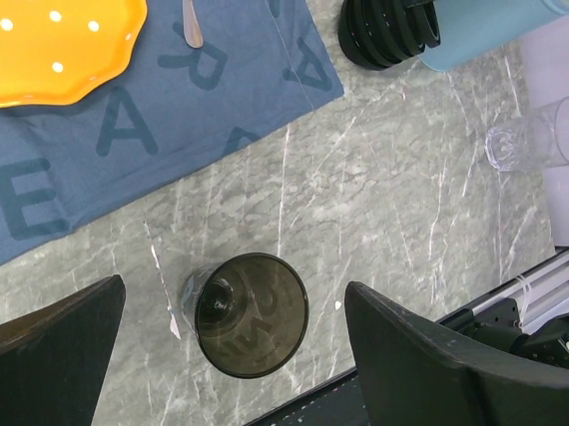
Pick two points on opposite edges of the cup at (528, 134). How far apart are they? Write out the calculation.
Real size ≈ 7.1 cm
Endpoints: (526, 116), (534, 170)
Apparent size = √((534 - 526)² + (170 - 116)²) = 55 px
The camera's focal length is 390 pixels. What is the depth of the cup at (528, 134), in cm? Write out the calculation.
Distance = focal length × real size / apparent size = 390 × 7.1 / 55 = 50.3 cm
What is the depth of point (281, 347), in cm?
29.2
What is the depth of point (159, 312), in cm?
34.0
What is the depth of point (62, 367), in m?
0.102
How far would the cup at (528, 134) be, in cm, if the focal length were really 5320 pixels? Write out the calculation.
Distance = focal length × real size / apparent size = 5320 × 7.1 / 55 = 686.8 cm
